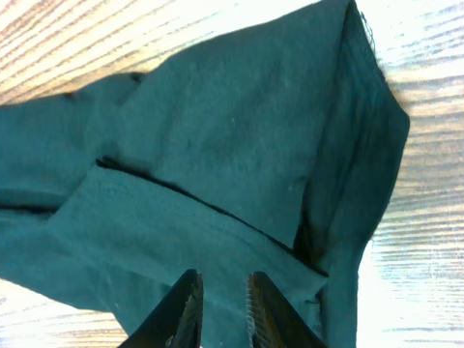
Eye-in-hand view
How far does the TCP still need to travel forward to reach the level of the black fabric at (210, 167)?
0.096 m

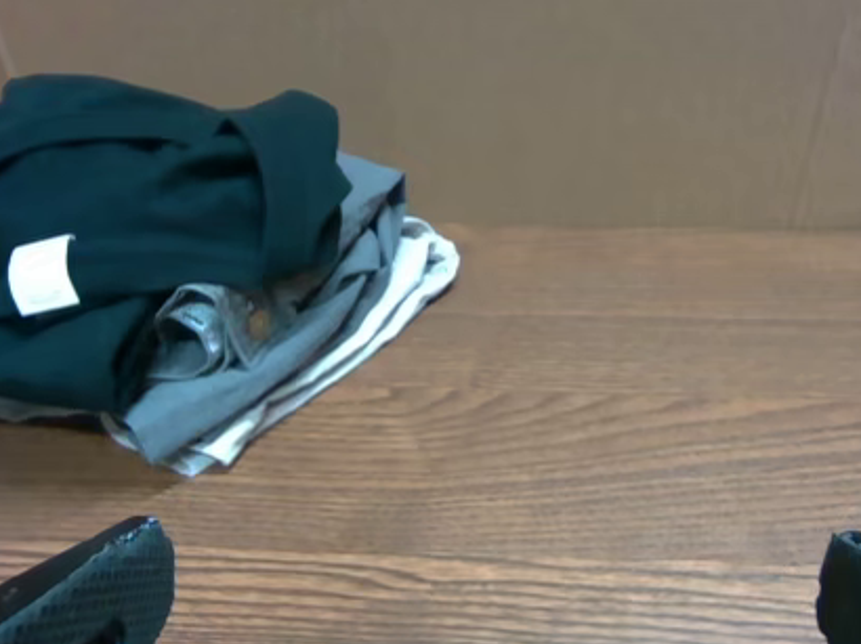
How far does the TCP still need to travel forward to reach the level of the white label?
0.211 m

